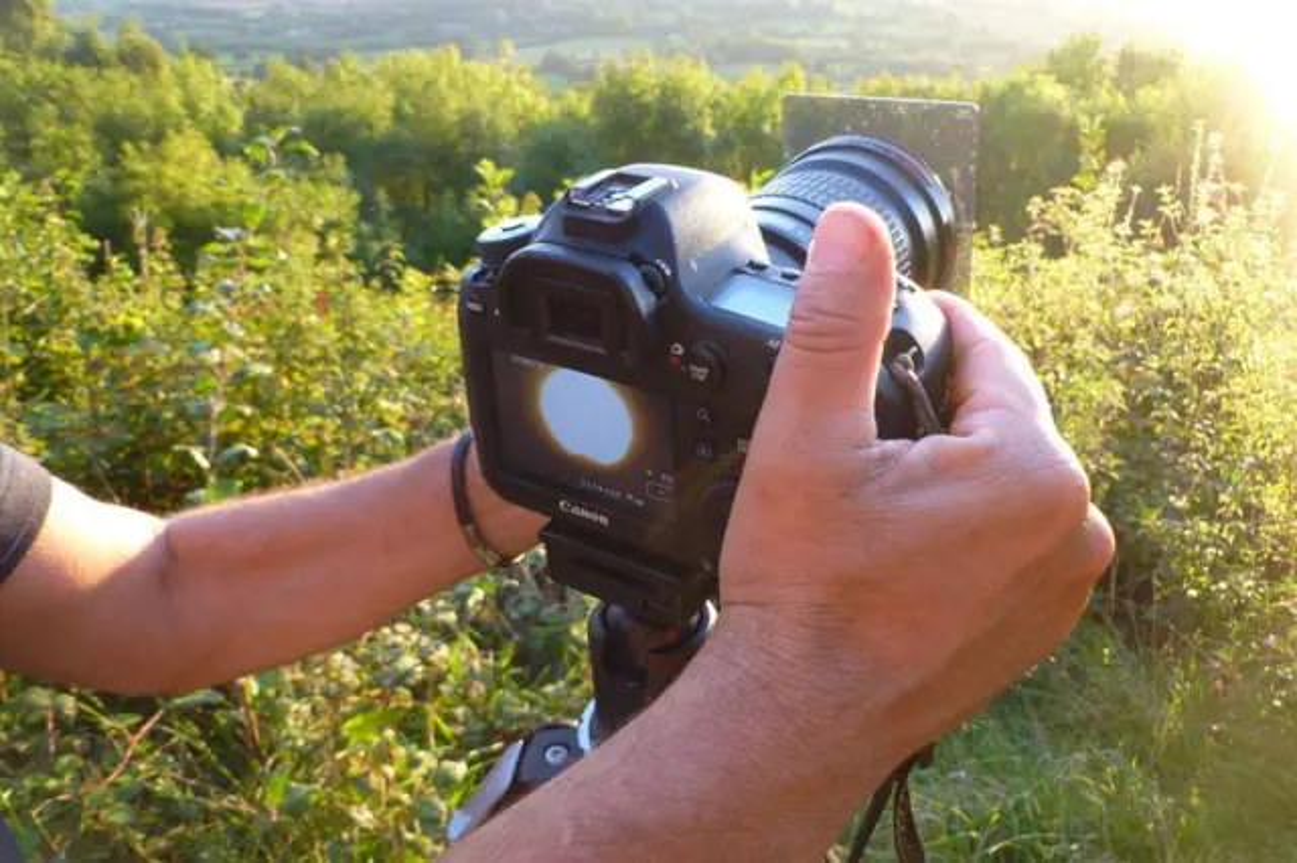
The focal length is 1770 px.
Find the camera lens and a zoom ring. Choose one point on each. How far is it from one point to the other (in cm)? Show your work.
Camera lens: pixel (870, 189), depth: about 72.2 cm
Zoom ring: pixel (842, 191), depth: about 71.5 cm
Gap across the image: about 1.2 cm
Depth gap = 72.2 - 71.5 = 0.7 cm
Straight-line distance = sqrt(gap across the image^2 + depth gap^2) = sqrt(1.2^2 + 0.7^2) = 1.4 cm
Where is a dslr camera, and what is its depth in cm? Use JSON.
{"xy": [681, 345], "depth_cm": 61.8}
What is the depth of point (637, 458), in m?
0.644
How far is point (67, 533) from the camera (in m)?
0.770
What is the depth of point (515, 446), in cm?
68.1
